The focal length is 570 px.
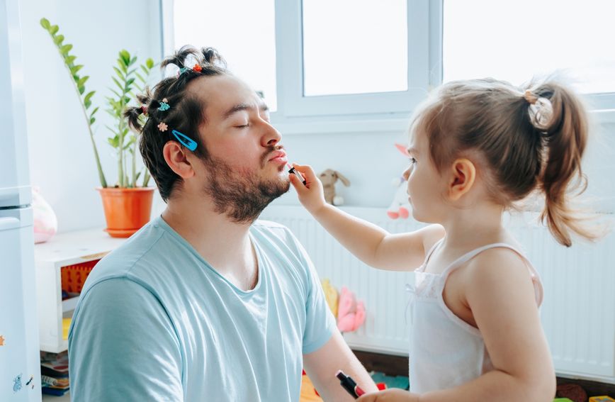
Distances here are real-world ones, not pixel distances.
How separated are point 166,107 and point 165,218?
0.74 ft

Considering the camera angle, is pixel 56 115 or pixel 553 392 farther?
pixel 56 115

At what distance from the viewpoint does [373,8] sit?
2.36m

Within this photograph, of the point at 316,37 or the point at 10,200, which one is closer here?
the point at 10,200

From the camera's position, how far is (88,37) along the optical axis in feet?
7.93

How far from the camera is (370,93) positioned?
237cm

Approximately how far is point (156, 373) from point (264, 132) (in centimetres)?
51

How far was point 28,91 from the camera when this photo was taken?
2131 mm

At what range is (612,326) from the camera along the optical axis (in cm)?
187

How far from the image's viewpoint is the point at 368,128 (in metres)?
2.27

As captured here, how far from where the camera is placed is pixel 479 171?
2.95 feet

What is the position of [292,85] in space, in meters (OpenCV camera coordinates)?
(-0.06, -0.51, 2.53)

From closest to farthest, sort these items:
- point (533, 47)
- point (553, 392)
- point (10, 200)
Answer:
point (553, 392), point (10, 200), point (533, 47)

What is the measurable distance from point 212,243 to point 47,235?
126cm

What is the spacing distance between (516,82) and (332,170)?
779 mm

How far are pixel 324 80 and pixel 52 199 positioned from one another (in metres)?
1.23

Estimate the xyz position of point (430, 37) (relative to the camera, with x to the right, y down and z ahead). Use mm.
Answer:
(484, -641, 2242)

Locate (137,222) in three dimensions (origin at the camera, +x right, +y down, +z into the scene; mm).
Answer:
(-657, 85, 2195)

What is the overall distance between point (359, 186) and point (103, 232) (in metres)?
1.07

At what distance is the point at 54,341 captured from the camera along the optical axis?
5.74 feet

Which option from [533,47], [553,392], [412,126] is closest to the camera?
[553,392]

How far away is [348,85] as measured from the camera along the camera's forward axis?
8.06 feet

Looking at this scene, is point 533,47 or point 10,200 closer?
point 10,200
